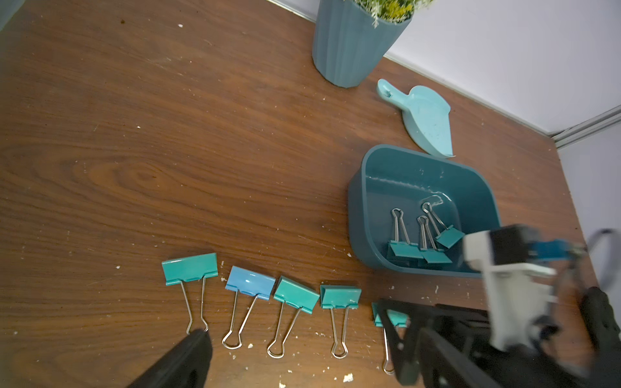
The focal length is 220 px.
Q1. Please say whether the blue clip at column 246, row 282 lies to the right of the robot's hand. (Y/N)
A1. N.

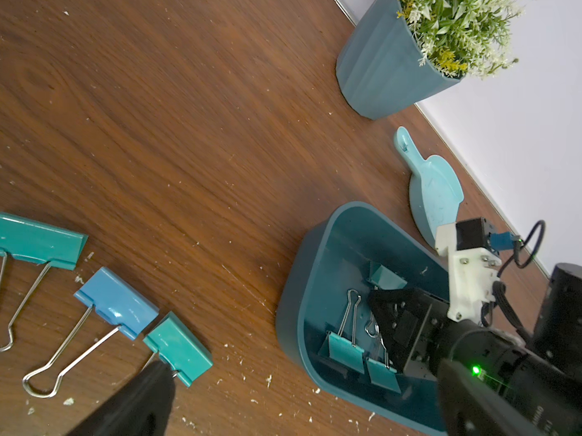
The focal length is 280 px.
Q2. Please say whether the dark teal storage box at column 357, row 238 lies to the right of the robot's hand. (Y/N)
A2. Y.

